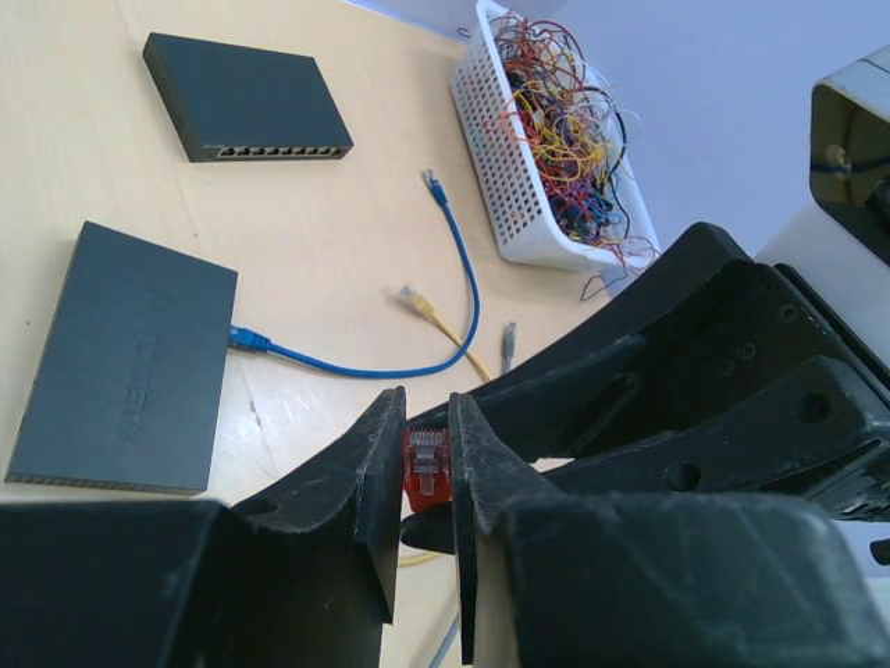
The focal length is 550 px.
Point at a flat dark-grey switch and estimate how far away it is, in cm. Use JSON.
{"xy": [127, 362], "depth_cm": 32.2}
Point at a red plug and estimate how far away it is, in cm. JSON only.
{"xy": [427, 466], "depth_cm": 14.7}
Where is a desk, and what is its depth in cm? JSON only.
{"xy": [327, 251], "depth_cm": 48.8}
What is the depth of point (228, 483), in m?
0.362
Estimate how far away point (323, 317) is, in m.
0.460
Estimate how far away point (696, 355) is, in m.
0.168
